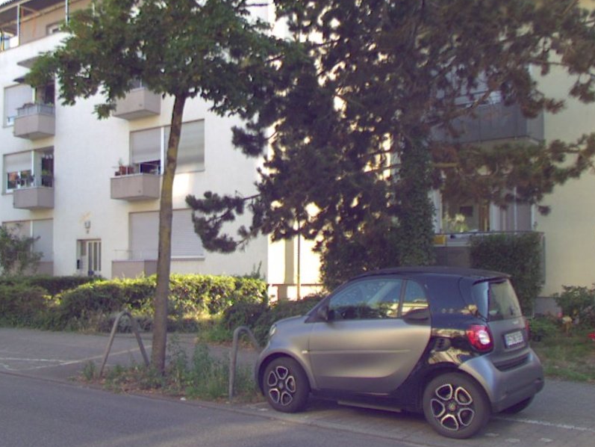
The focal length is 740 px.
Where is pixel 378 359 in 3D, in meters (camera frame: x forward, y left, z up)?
(7.43, -0.78, -1.30)

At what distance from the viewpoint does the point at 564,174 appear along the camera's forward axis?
38.9 ft

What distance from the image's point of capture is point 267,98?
38.8ft

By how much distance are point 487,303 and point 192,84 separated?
203 inches

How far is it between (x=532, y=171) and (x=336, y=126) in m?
3.19

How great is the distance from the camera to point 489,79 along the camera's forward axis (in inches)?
608

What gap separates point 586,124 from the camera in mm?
17670

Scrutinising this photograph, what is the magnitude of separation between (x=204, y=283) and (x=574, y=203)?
9175 millimetres

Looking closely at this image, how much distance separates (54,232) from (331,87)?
18457mm

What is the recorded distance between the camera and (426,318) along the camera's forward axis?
23.8 feet

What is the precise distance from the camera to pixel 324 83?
40.9ft

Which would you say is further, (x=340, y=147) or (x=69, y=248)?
(x=69, y=248)

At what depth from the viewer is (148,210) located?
25246 millimetres

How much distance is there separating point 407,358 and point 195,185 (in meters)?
17.5

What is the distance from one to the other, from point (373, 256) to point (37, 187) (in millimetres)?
17727

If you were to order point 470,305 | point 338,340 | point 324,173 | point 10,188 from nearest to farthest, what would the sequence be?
point 470,305, point 338,340, point 324,173, point 10,188

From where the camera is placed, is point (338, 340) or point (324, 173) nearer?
point (338, 340)

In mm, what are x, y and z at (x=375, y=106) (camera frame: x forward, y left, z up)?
(13034, -1282, 1927)

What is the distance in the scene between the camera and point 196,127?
959 inches

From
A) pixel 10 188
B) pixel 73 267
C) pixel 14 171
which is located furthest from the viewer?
pixel 10 188

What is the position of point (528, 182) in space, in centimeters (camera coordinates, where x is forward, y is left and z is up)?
(1267, -367, 64)

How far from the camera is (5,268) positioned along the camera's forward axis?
1158 inches
